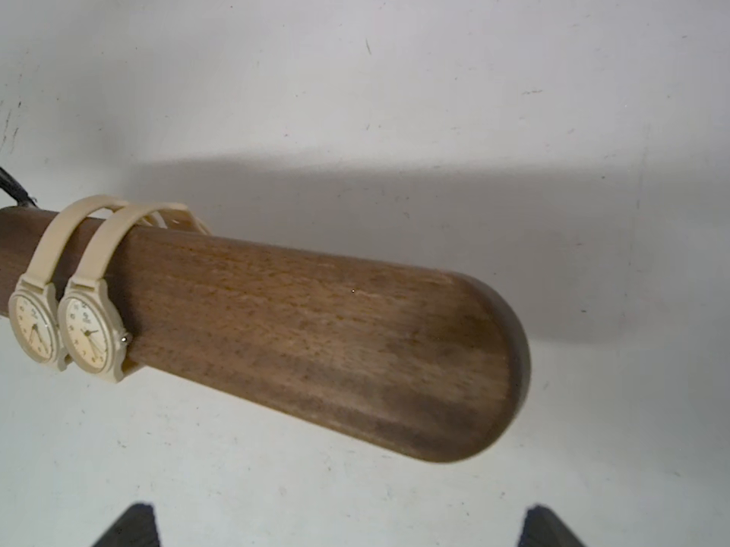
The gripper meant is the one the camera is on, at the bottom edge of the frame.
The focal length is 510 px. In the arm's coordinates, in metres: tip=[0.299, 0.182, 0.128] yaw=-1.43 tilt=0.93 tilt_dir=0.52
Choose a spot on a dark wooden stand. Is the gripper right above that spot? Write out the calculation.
Dark wooden stand: pixel (304, 344)
Spot straight below the gripper: (472, 498)
Error right in the picture ≈ -0.030 m
Error up in the picture ≈ 0.044 m
Picture right, in the arm's axes = (cos(yaw), sin(yaw)) = (cos(-1.43), sin(-1.43)) = (0.140, -0.990)
Picture up, in the arm's axes = (-sin(yaw), cos(yaw)) = (0.990, 0.140)
Move = error right × picture right + error up × picture up = -0.030 × (0.140, -0.990) + 0.044 × (0.990, 0.140) = (0.039, 0.036) m
Target = tip + move = (0.299, 0.182) + (0.039, 0.036) = (0.338, 0.218) m
Length of the move = √(0.039² + 0.036²) = 0.053 m
Lined up (within 0.02 m)? 0.053 ≥ 0.02, so no
